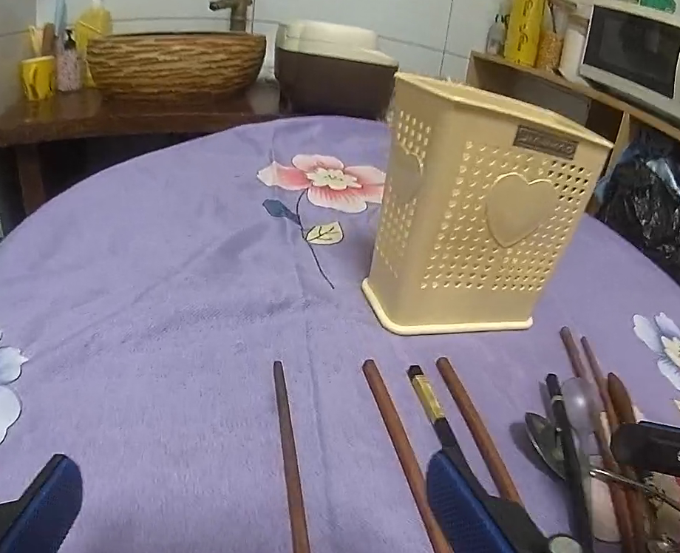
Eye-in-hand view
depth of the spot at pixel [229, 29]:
106.9 centimetres
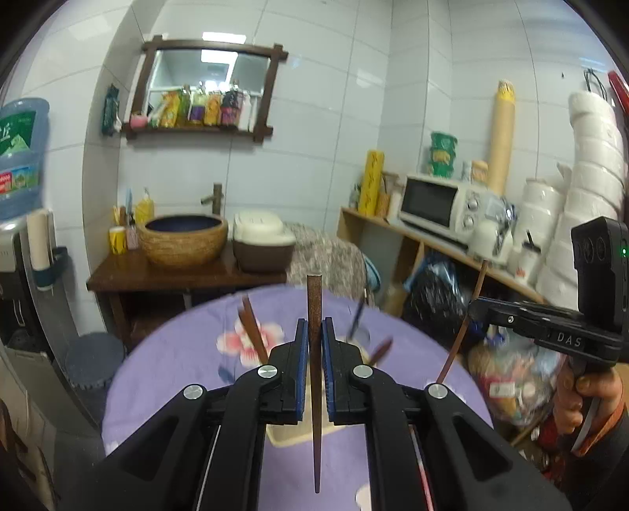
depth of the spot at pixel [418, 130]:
108.4 centimetres
